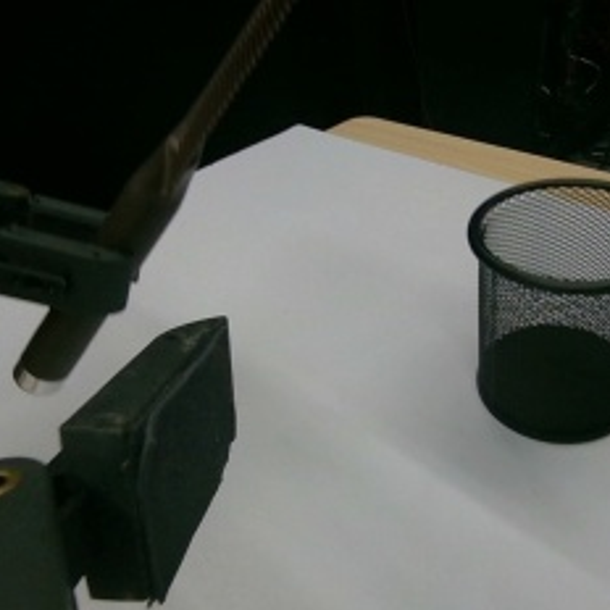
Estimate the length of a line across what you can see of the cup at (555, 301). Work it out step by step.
Actual size ≈ 12.5 cm
Edges: (514, 429), (595, 181)
Size in pixels = √((595 - 514)² + (429 - 181)²) = 261 px
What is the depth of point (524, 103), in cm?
159.9
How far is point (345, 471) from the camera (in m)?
0.277
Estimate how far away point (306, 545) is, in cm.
24.9
